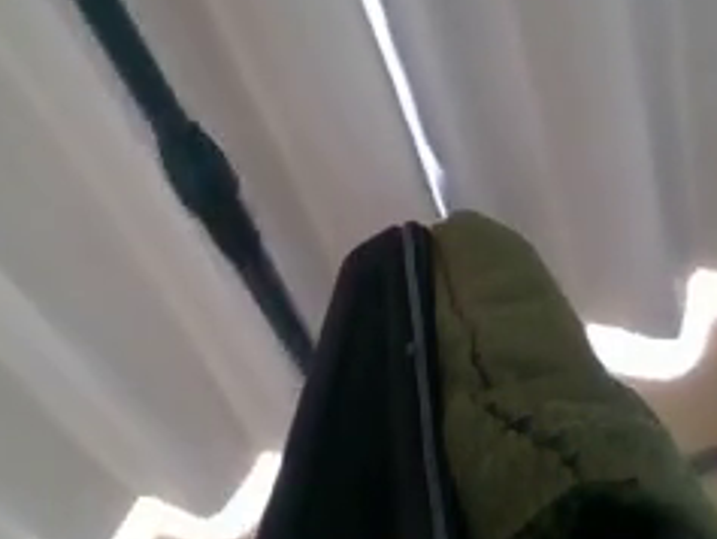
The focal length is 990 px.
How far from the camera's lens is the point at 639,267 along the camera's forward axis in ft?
3.722

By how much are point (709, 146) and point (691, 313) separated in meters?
0.289

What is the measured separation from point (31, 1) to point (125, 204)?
0.714 feet

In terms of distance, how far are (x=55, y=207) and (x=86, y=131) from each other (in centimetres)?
10.3

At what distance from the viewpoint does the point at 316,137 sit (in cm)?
90.6

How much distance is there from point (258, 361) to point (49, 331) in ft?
0.737

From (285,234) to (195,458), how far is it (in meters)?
0.370

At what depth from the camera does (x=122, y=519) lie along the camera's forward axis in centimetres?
127.9

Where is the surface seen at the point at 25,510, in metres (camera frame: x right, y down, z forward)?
(-0.410, 0.297, 1.199)

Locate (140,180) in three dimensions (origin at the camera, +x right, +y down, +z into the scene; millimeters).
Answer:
(-191, -77, 865)

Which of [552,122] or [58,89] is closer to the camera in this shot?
[58,89]

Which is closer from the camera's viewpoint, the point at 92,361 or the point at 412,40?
the point at 412,40

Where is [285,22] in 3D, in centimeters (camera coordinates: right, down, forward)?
(-5.9, -20.0, 80.8)

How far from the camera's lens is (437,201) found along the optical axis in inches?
38.71

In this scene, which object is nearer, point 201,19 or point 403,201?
point 201,19

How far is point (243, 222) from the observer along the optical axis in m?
0.560

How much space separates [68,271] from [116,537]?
1.614ft

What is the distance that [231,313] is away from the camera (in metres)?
1.018

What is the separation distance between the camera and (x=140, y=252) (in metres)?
0.946

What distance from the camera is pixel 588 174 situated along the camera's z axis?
100.8 cm

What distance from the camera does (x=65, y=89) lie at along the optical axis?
78.0cm
